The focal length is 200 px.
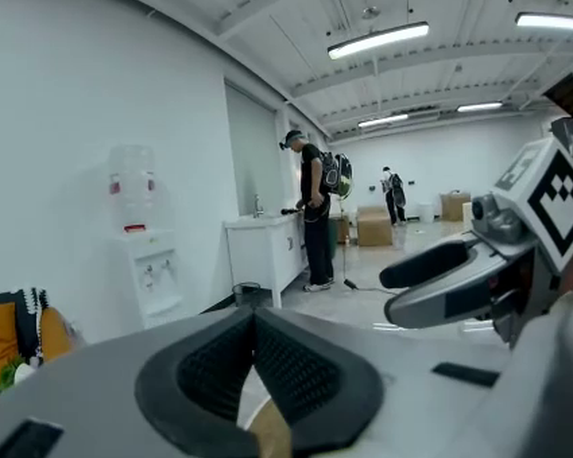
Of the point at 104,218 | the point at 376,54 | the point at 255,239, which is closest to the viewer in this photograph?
the point at 104,218

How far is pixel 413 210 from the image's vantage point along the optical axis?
5310 millimetres

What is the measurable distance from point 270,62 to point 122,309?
11.293 ft

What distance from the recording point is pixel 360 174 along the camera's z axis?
535.1cm

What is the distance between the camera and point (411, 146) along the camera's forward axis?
16.101ft

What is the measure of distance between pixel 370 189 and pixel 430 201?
1.74m

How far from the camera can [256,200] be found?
230.0 cm

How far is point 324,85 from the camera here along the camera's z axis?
3082 mm

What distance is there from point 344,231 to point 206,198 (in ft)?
9.85

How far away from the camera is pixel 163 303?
3.237 ft

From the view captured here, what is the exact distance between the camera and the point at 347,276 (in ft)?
8.20

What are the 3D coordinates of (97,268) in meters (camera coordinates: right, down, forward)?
(-1.089, 0.267, 0.891)

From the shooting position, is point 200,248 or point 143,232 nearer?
point 143,232

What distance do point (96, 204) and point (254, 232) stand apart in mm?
1241

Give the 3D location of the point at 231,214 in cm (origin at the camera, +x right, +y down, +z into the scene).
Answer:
(-56.1, -14.1, 201.6)

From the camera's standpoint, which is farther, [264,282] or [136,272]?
[264,282]

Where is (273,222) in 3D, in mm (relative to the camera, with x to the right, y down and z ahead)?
(-113, -51, 1729)

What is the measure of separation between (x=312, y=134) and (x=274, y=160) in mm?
1910

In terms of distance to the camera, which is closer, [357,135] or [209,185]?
[209,185]

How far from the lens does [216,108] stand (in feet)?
5.96

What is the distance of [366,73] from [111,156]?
374.0cm

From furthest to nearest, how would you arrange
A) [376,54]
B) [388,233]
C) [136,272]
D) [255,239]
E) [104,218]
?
1. [388,233]
2. [376,54]
3. [255,239]
4. [104,218]
5. [136,272]

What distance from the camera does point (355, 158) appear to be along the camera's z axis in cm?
529.0
